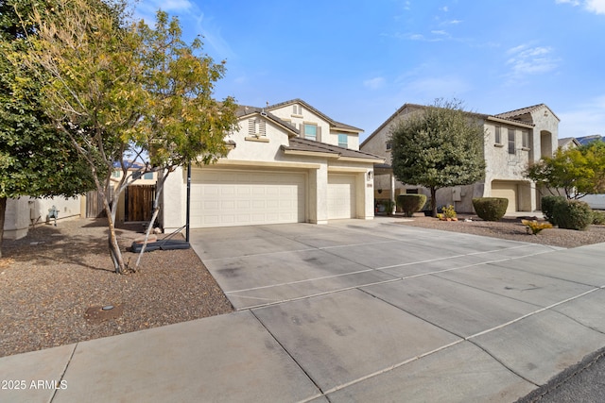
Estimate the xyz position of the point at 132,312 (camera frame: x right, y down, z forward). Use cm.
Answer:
(-225, 148, 364)

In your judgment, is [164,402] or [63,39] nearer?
[164,402]

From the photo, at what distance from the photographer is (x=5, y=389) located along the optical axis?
2268 millimetres

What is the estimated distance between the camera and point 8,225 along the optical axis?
840 cm

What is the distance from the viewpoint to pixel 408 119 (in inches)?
653

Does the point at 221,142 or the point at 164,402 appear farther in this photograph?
the point at 221,142

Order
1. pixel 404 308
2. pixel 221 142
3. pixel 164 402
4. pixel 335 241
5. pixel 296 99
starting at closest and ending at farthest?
pixel 164 402
pixel 404 308
pixel 221 142
pixel 335 241
pixel 296 99

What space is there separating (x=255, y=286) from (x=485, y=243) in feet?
24.7

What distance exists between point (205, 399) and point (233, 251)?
5.18 metres

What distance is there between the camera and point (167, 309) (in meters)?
3.78

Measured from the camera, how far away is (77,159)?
5660mm

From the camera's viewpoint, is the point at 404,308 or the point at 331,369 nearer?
the point at 331,369

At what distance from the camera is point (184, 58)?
4.66m

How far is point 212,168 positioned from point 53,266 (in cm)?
664

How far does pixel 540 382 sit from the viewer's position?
242 cm

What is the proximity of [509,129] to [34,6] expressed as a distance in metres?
26.1

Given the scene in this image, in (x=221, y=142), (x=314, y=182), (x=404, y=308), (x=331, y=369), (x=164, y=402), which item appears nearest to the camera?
(x=164, y=402)

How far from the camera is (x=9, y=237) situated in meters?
8.42

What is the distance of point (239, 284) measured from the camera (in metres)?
4.76

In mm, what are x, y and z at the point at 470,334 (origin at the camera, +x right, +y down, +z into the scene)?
(1926, 1530, 3146)

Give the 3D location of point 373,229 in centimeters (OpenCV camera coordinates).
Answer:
(294, 117, 1129)

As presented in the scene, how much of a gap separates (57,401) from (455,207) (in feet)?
76.0

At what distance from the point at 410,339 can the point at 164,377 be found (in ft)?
8.19
